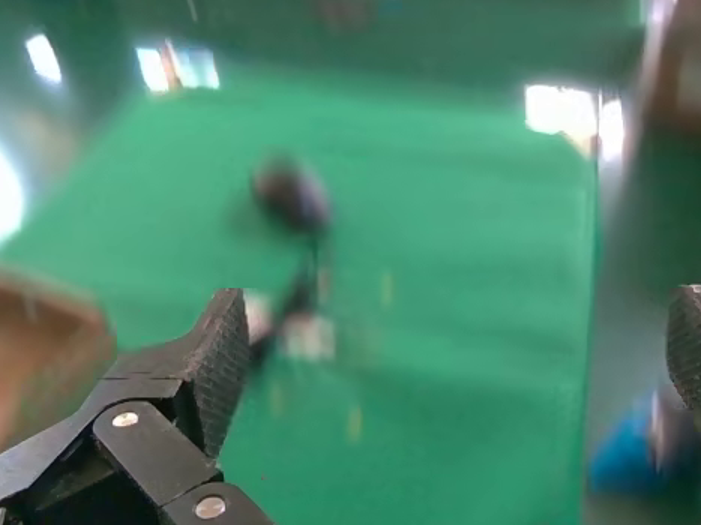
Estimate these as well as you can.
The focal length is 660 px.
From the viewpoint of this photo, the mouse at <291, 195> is 66 centimetres away.
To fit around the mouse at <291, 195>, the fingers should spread 6 centimetres.
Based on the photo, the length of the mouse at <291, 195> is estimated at 9 centimetres.
